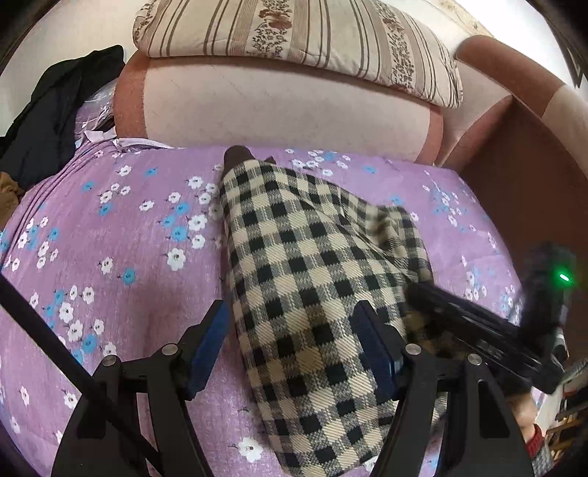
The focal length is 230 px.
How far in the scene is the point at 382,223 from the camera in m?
0.27

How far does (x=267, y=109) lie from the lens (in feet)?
1.20

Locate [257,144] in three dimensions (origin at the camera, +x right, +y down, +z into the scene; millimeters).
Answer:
(-67, -200, 410)

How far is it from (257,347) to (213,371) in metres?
0.06

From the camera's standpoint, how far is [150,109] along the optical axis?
308 millimetres

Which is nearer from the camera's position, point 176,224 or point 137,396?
point 137,396

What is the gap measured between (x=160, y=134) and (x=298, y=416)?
0.48m

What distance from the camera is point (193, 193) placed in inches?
11.81

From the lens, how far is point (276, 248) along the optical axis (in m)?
0.20

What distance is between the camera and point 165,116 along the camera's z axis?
32.8 centimetres

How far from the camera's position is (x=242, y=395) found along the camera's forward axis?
178 millimetres

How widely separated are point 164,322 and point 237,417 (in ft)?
0.40

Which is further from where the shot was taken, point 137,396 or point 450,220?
point 450,220

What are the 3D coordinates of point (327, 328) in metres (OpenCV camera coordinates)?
(0.026, 0.061, 0.157)

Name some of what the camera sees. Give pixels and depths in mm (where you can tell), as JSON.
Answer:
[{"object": "black-and-cream checked garment", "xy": [312, 257], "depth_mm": 192}, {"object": "purple flowered bed cover", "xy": [128, 239], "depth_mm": 237}, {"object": "striped pillow", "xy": [294, 33]}, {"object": "padded pink headboard", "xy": [276, 106], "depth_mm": 365}]

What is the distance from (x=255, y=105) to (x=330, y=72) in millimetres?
159

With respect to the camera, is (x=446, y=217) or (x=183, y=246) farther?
(x=446, y=217)

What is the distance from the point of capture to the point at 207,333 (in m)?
0.08
